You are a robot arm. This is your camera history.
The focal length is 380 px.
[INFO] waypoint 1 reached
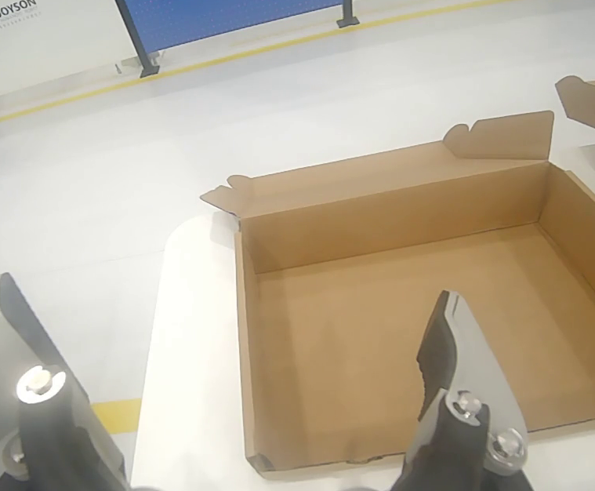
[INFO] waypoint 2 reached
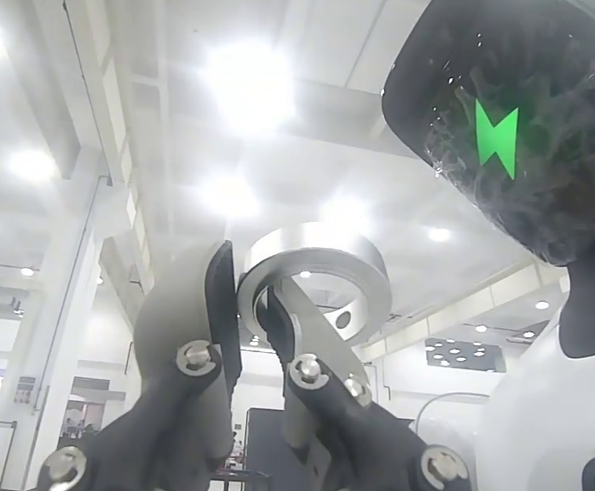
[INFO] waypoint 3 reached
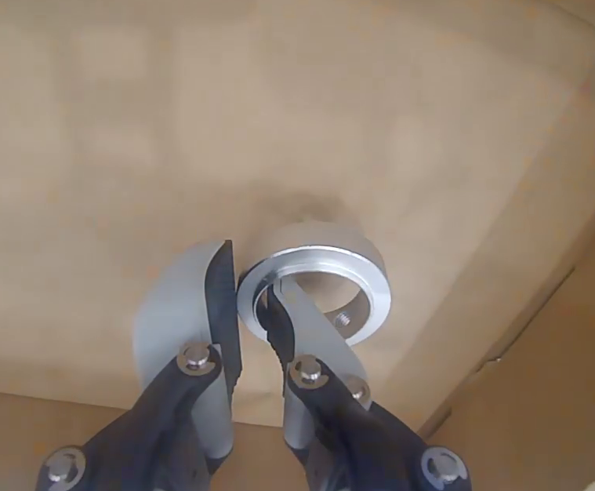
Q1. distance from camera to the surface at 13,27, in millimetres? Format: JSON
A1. {"estimate_mm": 98}

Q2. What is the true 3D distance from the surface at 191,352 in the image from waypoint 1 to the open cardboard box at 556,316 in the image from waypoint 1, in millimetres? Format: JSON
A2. {"estimate_mm": 336}

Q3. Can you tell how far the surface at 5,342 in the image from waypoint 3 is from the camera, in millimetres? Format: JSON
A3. {"estimate_mm": 146}

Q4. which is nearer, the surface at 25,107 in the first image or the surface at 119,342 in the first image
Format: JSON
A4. {"estimate": "surface at 119,342 in the first image"}

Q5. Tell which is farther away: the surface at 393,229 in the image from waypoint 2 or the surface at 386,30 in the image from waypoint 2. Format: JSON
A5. {"estimate": "surface at 393,229 in the image from waypoint 2"}

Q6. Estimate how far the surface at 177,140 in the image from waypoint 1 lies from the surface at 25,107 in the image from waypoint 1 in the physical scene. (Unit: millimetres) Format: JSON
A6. {"estimate_mm": 1828}

